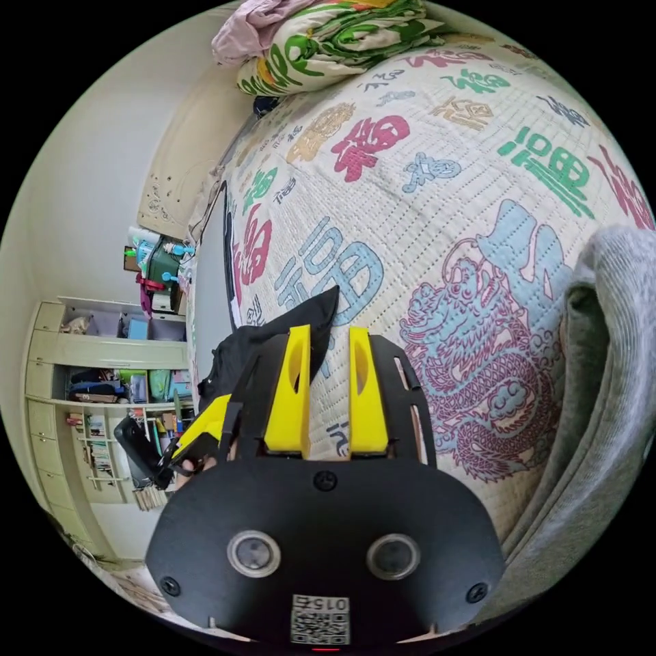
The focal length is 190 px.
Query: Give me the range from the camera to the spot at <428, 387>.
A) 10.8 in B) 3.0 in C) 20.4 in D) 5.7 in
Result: D)
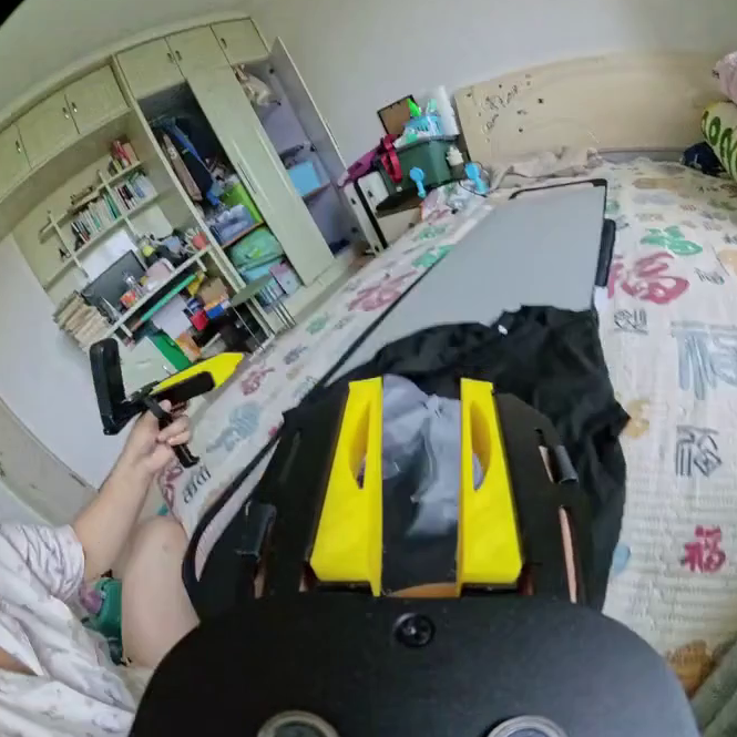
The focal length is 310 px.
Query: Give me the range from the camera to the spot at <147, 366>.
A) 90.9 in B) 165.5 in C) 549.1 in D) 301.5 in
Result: A)
